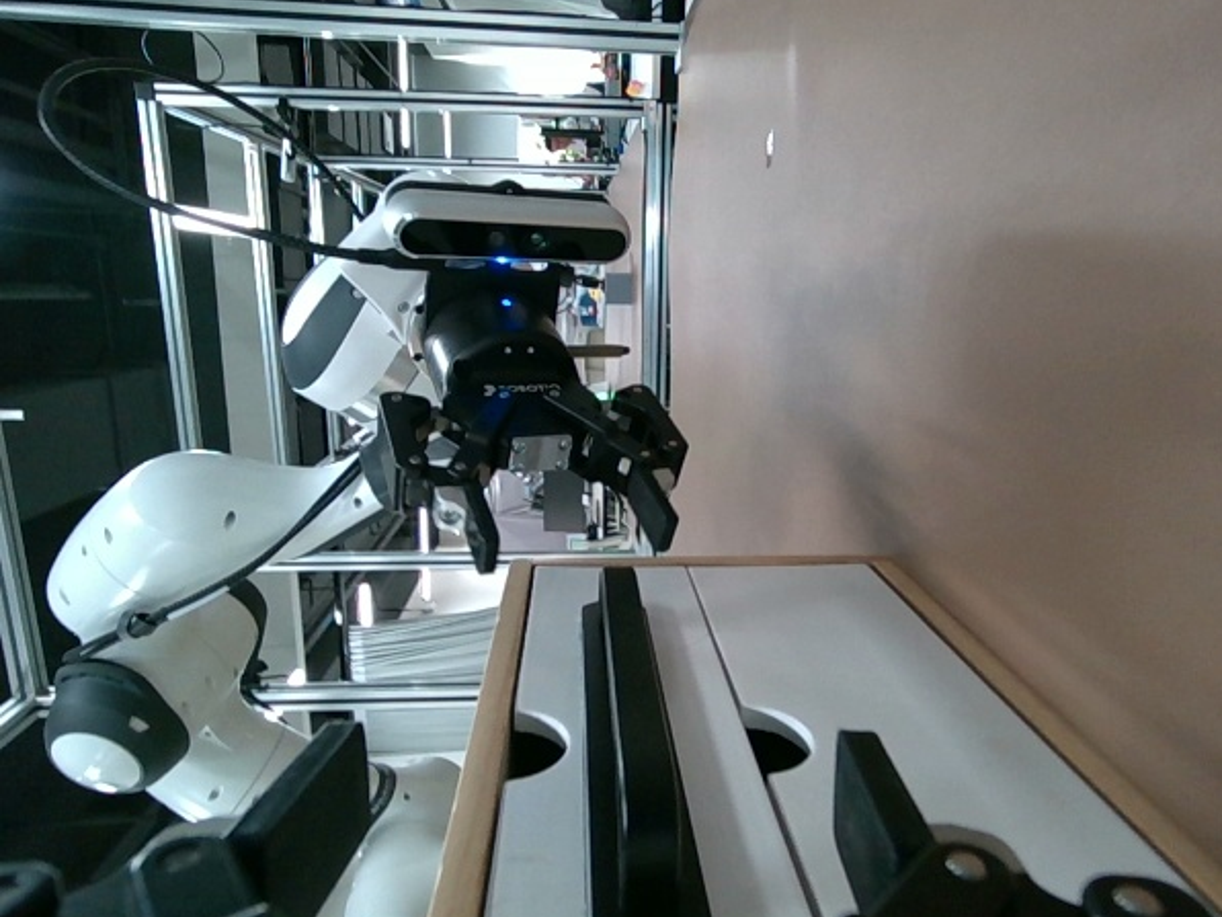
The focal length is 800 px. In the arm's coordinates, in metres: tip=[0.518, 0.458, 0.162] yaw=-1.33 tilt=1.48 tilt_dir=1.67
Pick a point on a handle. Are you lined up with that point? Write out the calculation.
Handle: at (638, 764)
Where the gripper would land if it went straight down: right of the picture
Gap right in the picture ≈ -0.036 m
Gap up in the picture ≈ -0.018 m
Picture right, in the arm's axes = (cos(yaw), sin(yaw)) = (cos(-1.33), sin(-1.33)) = (0.238, -0.971)
Picture up, in the arm's axes = (-sin(yaw), cos(yaw)) = (0.971, 0.238)
Move = gap right * picture right + gap up * picture up = -0.036 * (0.238, -0.971) + (-0.018) * (0.971, 0.238) = (-0.026, 0.031) m
New position = tip + move = (0.518, 0.458) + (-0.026, 0.031) = (0.492, 0.489) m
Distance to move = sqrt((-0.026)^2 + 0.031^2) = 0.040 m
Lined up (within 0.02 m)? 0.040 >= 0.02, so no
